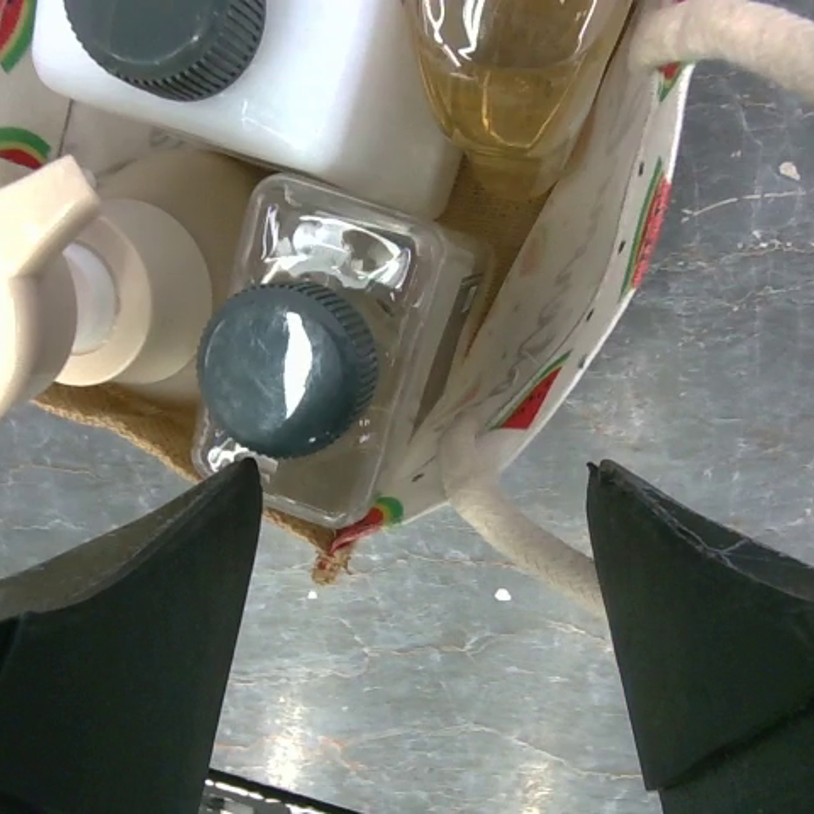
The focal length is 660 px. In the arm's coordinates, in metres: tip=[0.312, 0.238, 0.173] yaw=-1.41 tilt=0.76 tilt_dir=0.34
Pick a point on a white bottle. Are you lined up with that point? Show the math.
White bottle: at (307, 85)
Spot straight below the gripper: (432, 470)
Error right in the picture ≈ -0.022 m
Error up in the picture ≈ 0.085 m
Picture right, in the arm's axes = (cos(yaw), sin(yaw)) = (cos(-1.41), sin(-1.41)) = (0.160, -0.987)
Picture up, in the arm's axes = (-sin(yaw), cos(yaw)) = (0.987, 0.160)
Move = error right · picture right + error up · picture up = -0.022 · (0.160, -0.987) + 0.085 · (0.987, 0.160) = (0.080, 0.035) m
Target = tip + move = (0.312, 0.238) + (0.080, 0.035) = (0.392, 0.273) m
Distance to move = √(0.080² + 0.035²) = 0.087 m
Lined up (within 0.02 m)? 0.087 ≥ 0.02, so no
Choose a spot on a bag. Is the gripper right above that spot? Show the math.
Bag: at (575, 250)
Spot straight below the gripper: (432, 470)
Error right in the picture ≈ 0.036 m
Error up in the picture ≈ 0.059 m
Picture right, in the arm's axes = (cos(yaw), sin(yaw)) = (cos(-1.41), sin(-1.41)) = (0.160, -0.987)
Picture up, in the arm's axes = (-sin(yaw), cos(yaw)) = (0.987, 0.160)
Move = error right · picture right + error up · picture up = 0.036 · (0.160, -0.987) + 0.059 · (0.987, 0.160) = (0.064, -0.026) m
Target = tip + move = (0.312, 0.238) + (0.064, -0.026) = (0.376, 0.212) m
Distance to move = √(0.064² + (-0.026)²) = 0.069 m
Lined up (within 0.02 m)? 0.069 ≥ 0.02, so no
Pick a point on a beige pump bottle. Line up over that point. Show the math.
Beige pump bottle: at (44, 280)
Spot straight below the gripper: (432, 470)
Error right in the picture ≈ -0.058 m
Error up in the picture ≈ 0.045 m
Picture right, in the arm's axes = (cos(yaw), sin(yaw)) = (cos(-1.41), sin(-1.41)) = (0.160, -0.987)
Picture up, in the arm's axes = (-sin(yaw), cos(yaw)) = (0.987, 0.160)
Move = error right · picture right + error up · picture up = -0.058 · (0.160, -0.987) + 0.045 · (0.987, 0.160) = (0.035, 0.064) m
Target = tip + move = (0.312, 0.238) + (0.035, 0.064) = (0.347, 0.302) m
Distance to move = √(0.035² + 0.064²) = 0.073 m
Already lined up (within 0.02 m)? 0.073 ≥ 0.02, so no
